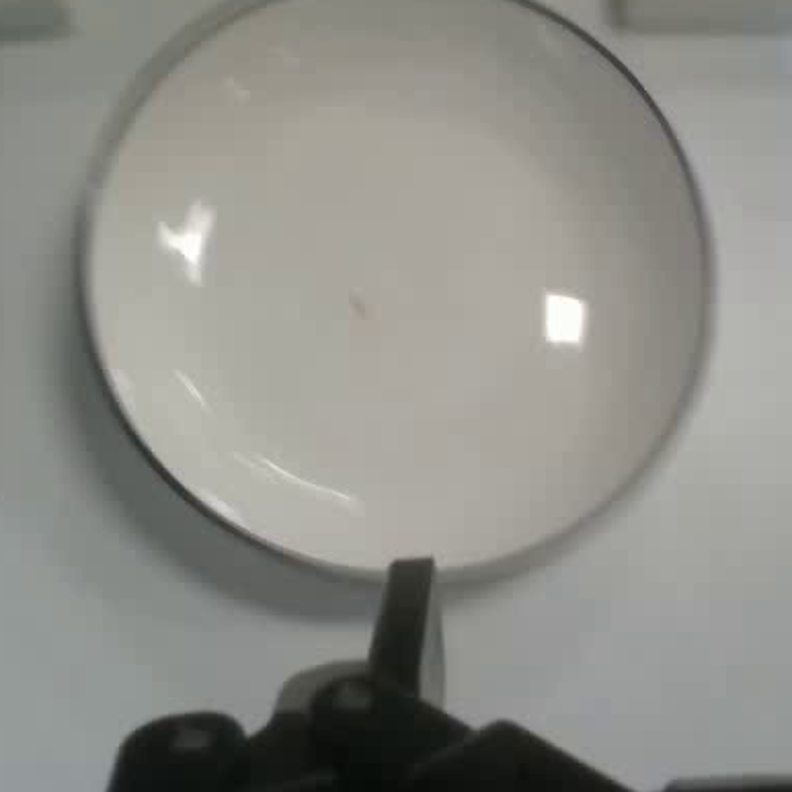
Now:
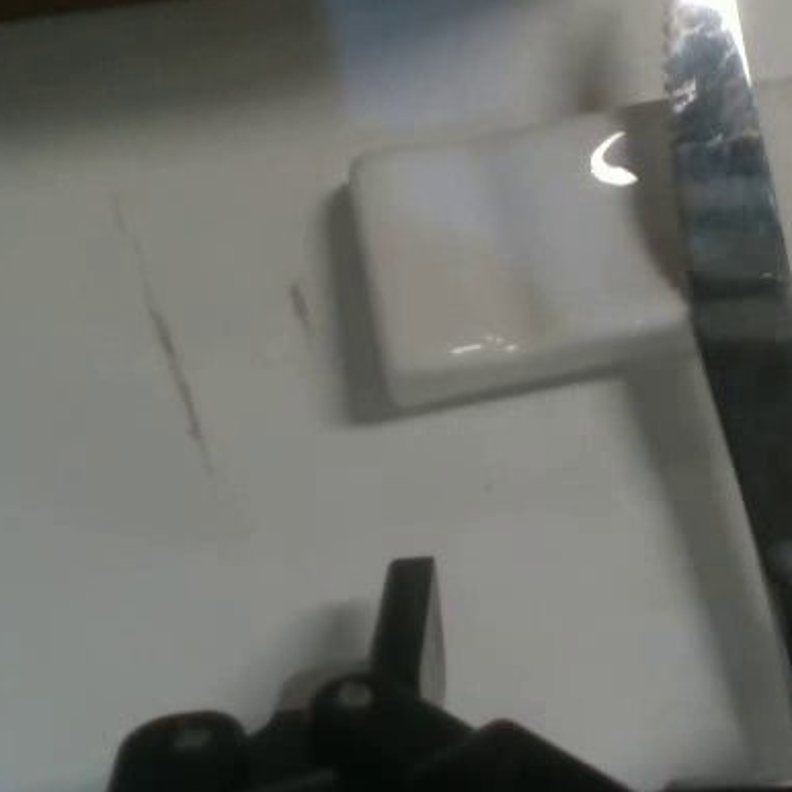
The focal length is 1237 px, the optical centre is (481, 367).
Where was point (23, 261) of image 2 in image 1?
out of view
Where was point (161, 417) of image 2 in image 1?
out of view
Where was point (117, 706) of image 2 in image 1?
out of view
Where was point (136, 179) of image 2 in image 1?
out of view
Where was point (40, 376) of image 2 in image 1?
out of view
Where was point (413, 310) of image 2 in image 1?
out of view
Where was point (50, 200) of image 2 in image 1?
out of view
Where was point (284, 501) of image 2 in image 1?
out of view
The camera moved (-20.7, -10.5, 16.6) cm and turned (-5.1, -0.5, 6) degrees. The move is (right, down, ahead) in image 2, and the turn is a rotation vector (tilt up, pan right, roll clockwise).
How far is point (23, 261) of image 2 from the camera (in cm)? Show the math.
In image 1: out of view, so can't triangulate
Depth ≈ 21.9 cm
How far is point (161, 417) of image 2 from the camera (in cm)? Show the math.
In image 1: out of view, so can't triangulate
Depth ≈ 21.4 cm
